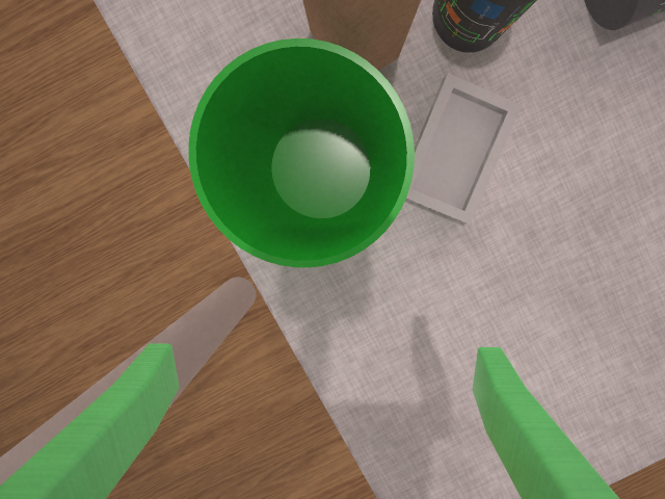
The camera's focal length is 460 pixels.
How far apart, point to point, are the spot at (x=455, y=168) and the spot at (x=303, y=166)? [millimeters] 89
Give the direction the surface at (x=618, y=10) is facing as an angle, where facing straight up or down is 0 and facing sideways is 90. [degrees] 90
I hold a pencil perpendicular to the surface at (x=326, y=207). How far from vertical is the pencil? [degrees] 0
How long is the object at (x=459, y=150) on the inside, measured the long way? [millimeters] 60
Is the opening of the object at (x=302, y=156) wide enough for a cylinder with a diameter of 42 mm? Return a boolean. true
